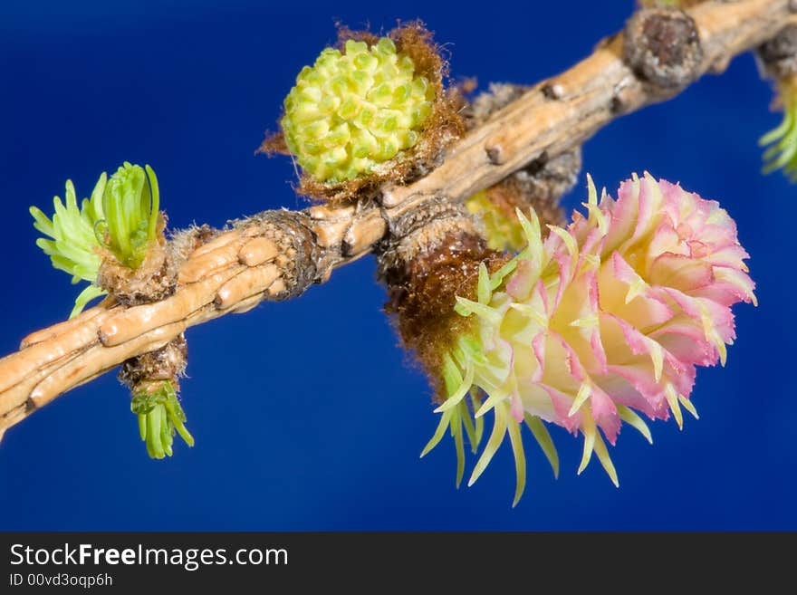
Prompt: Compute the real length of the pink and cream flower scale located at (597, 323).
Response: 1.7cm

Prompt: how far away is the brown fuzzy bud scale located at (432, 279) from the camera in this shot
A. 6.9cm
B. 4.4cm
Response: A

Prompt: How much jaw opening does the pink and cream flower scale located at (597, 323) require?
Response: 1.2cm

